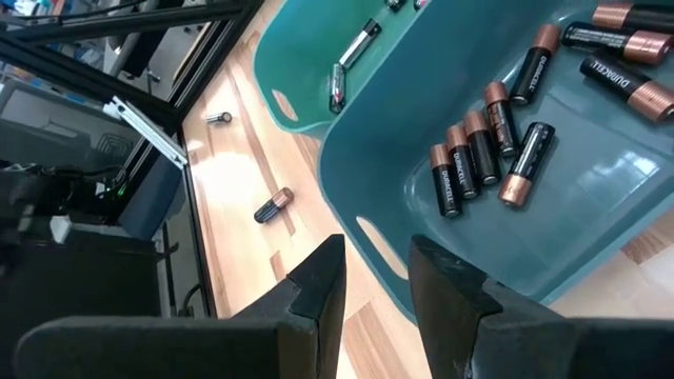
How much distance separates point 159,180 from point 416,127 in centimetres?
52.3

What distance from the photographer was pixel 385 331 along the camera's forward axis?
0.24m

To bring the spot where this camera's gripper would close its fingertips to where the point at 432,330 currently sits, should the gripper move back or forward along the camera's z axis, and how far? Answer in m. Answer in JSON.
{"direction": "back", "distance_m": 0.028}

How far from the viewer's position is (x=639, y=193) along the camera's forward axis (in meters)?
0.16

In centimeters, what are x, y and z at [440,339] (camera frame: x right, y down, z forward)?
(2.2, 3.3, 7.6)

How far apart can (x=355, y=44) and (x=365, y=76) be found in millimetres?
35

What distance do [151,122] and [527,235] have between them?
22.11 inches

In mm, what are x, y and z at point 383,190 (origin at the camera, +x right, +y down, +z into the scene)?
(29, -2, 236)

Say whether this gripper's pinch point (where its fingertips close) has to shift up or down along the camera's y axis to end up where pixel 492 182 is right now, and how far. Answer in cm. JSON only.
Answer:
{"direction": "up", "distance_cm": 2.5}

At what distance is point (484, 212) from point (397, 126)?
0.251ft

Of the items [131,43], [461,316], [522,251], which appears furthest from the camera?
[131,43]

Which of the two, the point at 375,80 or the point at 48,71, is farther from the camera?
the point at 48,71

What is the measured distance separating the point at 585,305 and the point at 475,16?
0.17m

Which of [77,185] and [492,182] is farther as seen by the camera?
[77,185]

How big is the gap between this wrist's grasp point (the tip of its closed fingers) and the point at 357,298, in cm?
16.2

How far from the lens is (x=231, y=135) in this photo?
1.547 ft

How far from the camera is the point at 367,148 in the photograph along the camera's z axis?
22.3 centimetres

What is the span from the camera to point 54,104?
175.8cm

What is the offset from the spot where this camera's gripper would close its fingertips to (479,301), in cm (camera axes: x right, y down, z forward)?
(1.5, 0.2, -4.5)

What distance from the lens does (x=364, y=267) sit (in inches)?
10.35

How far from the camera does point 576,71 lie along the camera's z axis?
198 millimetres

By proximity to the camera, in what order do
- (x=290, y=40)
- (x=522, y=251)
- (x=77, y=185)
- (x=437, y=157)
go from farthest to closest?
(x=77, y=185), (x=290, y=40), (x=437, y=157), (x=522, y=251)

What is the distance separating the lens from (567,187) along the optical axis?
0.18 metres

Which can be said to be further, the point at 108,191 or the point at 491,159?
the point at 108,191

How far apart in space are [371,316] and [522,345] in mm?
212

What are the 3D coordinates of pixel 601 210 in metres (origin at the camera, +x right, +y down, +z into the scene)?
(0.132, 0.008, 0.172)

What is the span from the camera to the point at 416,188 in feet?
0.80
